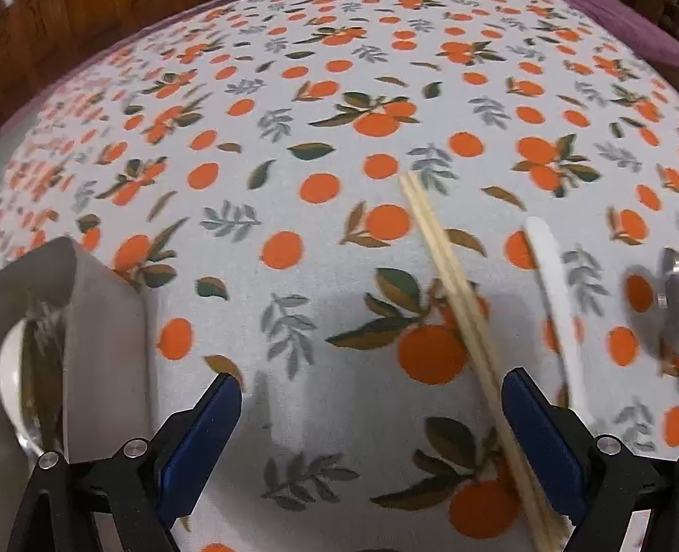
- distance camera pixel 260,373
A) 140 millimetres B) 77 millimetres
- A
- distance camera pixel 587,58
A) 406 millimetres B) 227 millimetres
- B
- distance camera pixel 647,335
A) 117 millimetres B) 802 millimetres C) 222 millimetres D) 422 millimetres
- A
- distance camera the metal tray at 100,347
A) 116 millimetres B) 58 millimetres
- A
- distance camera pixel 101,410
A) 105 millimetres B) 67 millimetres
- A
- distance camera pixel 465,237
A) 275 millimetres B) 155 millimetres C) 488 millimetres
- B
